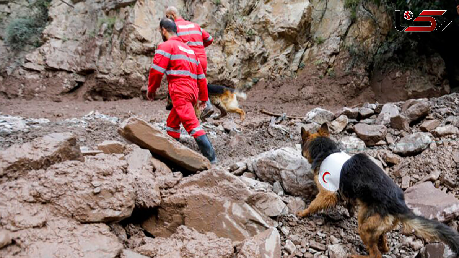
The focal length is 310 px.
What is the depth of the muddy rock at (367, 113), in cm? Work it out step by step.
Edge pixels: (358, 113), (374, 113)
Actual size ≈ 29.7 cm
Apparent size = 374 − 358 = 16 px
Depth = focal length × actual size / apparent size = 310 × 29.7 / 16 = 575.4 cm
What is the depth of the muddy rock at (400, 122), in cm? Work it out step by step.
Edge pixels: (389, 123), (409, 123)
Actual size ≈ 31.3 cm
Apparent size = 409 − 389 = 20 px
Depth = focal length × actual size / apparent size = 310 × 31.3 / 20 = 485.1 cm
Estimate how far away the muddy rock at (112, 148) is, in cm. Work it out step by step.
Edge pixels: (97, 147), (125, 147)
Actual size ≈ 33.6 cm
Apparent size = 125 − 97 = 28 px
Depth = focal length × actual size / apparent size = 310 × 33.6 / 28 = 372.0 cm
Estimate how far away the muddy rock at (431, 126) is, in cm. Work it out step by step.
Edge pixels: (419, 125), (440, 123)
Actual size ≈ 32.8 cm
Apparent size = √((440 − 419)² + (125 − 123)²) = 21 px
Depth = focal length × actual size / apparent size = 310 × 32.8 / 21 = 484.2 cm
